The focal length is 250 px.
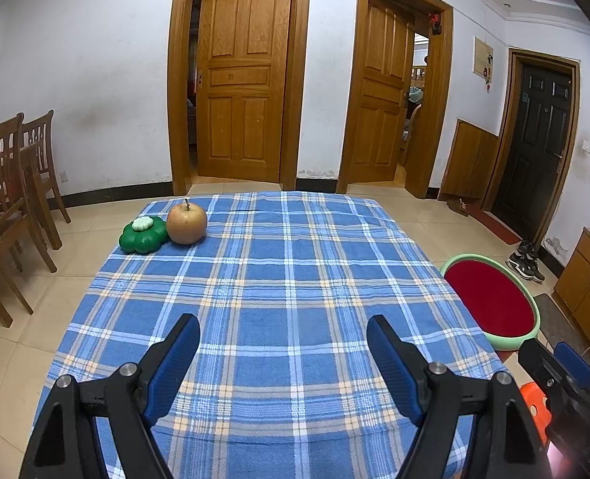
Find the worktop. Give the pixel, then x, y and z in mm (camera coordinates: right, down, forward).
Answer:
(289, 307), at (-7, 80, 294)

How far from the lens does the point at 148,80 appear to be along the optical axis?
1.308m

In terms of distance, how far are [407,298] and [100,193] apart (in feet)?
7.497

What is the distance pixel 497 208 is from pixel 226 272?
318.1 centimetres

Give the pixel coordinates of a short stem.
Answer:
(187, 203)

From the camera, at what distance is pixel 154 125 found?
4.961 feet

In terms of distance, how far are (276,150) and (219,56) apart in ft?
3.249

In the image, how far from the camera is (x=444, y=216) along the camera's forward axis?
6.558ft

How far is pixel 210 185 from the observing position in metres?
2.073

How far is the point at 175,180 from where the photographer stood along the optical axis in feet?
5.909

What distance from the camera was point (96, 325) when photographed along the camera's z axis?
220 mm

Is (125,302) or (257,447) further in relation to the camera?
(125,302)

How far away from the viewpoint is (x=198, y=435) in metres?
0.151

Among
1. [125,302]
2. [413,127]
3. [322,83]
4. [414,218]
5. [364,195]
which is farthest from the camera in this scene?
[413,127]

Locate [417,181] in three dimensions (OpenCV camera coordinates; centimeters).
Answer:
(124.2, -59.6, 229.8)

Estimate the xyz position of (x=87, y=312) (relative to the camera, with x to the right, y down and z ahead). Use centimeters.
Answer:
(-26.4, 9.1, 23.2)

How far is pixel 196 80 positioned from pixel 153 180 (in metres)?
0.955

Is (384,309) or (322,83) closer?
(384,309)

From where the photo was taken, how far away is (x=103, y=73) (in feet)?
3.752
